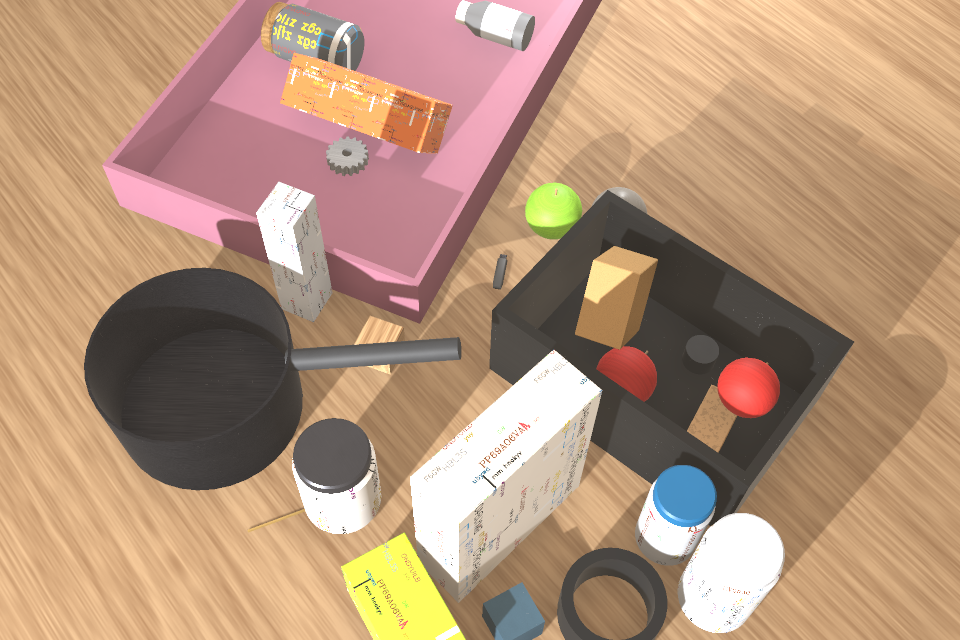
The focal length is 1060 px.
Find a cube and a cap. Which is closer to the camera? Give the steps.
Cube: pixel (513, 615), depth ≈ 97.8 cm
Cap: pixel (700, 354), depth ≈ 114.6 cm
Compare the depths: 97.8 < 114.6
Closer to the camera: cube
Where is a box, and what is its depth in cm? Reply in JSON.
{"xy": [503, 474], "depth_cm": 87.0}
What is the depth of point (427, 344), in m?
1.016
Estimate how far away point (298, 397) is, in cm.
110.3
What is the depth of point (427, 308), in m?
1.199
